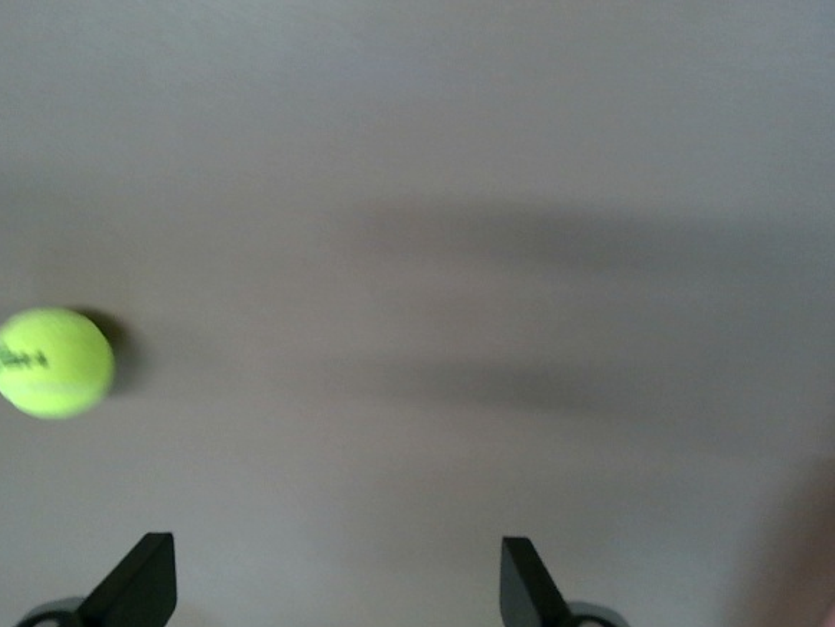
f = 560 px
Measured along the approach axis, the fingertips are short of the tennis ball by 165 mm.
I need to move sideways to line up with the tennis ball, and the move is 180 mm left.
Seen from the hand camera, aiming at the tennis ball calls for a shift up.
